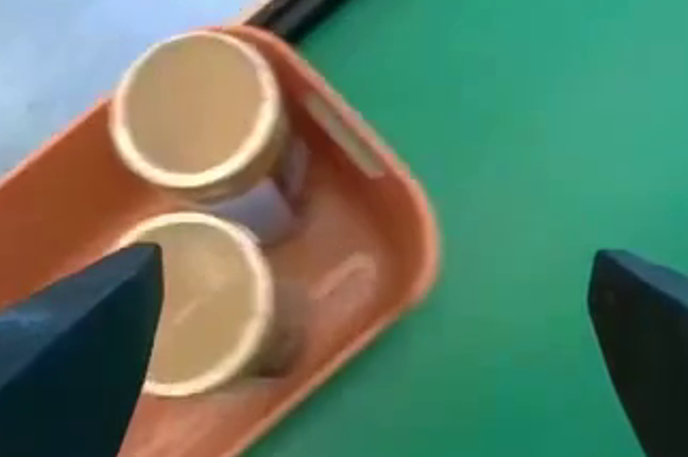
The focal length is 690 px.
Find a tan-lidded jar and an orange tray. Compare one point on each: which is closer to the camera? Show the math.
Tan-lidded jar: pixel (206, 142), depth ~ 24.0 cm
Orange tray: pixel (39, 227), depth ~ 30.5 cm
Compare the depths: 24.0 < 30.5
Closer: tan-lidded jar
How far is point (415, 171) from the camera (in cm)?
34.0
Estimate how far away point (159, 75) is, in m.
0.25
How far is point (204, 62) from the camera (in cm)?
24.7
